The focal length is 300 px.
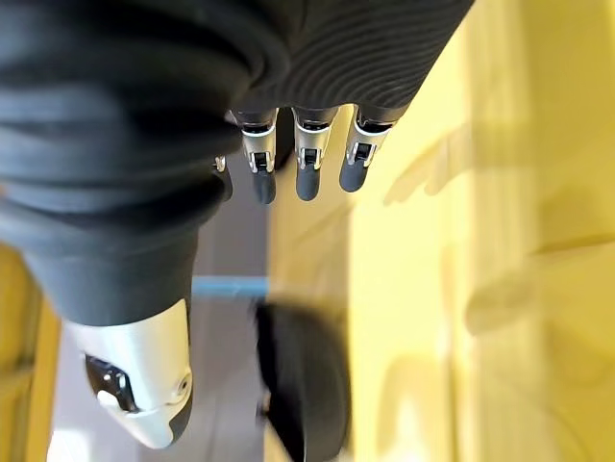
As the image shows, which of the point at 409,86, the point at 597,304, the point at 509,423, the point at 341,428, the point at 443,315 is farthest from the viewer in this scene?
the point at 341,428

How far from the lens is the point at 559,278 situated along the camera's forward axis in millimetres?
129

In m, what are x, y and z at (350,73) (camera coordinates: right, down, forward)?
(0.014, -0.043, 0.076)

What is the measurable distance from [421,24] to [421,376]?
0.198 m

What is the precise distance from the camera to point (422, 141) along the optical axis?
0.208 metres

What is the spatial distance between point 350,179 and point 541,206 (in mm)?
87

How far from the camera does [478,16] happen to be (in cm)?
17.1

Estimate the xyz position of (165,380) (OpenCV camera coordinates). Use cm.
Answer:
(-3.7, 3.9, 8.8)

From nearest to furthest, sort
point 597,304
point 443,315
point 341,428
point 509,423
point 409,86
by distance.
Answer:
1. point 409,86
2. point 597,304
3. point 509,423
4. point 443,315
5. point 341,428

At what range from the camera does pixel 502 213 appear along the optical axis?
15.4cm

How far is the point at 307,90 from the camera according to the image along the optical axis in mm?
81

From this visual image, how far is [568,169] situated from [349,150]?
3.65 inches

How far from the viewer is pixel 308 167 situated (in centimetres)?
16.9

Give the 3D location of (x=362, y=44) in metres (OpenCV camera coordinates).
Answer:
(0.015, -0.044, 0.067)

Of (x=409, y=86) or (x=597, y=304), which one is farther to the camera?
(x=597, y=304)

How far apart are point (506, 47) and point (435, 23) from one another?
0.435 feet

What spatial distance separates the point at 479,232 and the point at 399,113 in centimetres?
9.3

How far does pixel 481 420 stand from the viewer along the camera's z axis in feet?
0.522

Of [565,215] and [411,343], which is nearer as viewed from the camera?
[565,215]

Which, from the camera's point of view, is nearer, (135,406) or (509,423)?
(135,406)

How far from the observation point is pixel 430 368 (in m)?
0.193

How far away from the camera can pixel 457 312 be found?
17.5 cm

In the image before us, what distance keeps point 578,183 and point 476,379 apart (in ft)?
0.349
